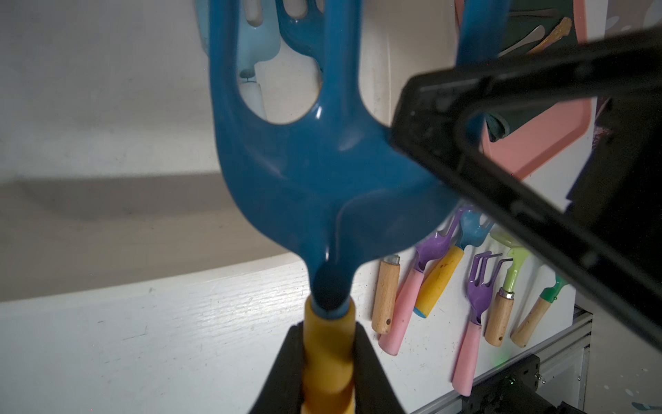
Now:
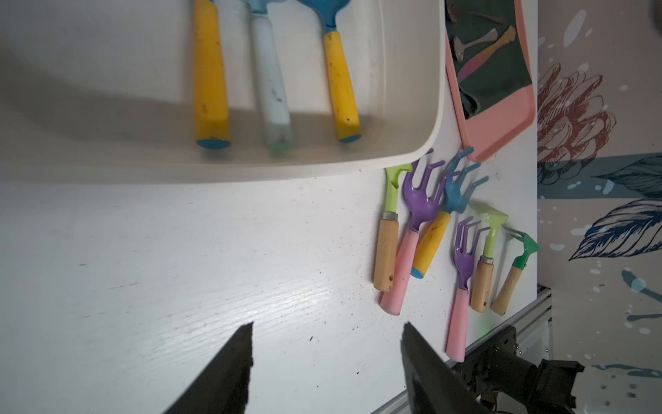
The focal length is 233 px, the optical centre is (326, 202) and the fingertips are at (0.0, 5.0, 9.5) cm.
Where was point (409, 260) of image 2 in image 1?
[410, 302]
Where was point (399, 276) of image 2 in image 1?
[399, 318]
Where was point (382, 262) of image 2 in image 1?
[380, 305]
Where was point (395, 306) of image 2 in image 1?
[392, 347]
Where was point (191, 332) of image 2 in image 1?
[194, 371]
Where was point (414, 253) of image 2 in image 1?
[418, 294]
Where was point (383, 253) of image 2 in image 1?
[382, 296]
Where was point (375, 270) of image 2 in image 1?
[374, 310]
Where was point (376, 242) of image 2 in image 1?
[376, 282]
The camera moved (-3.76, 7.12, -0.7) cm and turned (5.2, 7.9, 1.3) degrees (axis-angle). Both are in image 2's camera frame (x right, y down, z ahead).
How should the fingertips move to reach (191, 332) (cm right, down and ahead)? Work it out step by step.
Same point in image 1: (194, 371)
Lens distortion: small
Corrected for the turn = (194, 371) rotated by (-5.2, -7.9, -1.3) degrees = (139, 429)
Parallax in y = 429 - 332 = 97 px
Pixels from centre = 429 - 202 = 227 px
Depth = (focal length · move down - pixels from centre · move ahead) / parallax = (233 · 7.12 - 227 · (-0.7)) / 97 = (1658.96 - (-158.9)) / 97 = 1817.86 / 97 = 18.7 cm
Right of the camera ≈ -10.9 cm
Down from the camera ≈ 9.8 cm
From the fingertips = (right, down, depth) - fingertips = (-10.9, 9.8, 18.7) - (0.0, 5.0, 9.5) = (-10.9, 4.8, 9.2) cm
Would the fingertips close on that exact spot? no
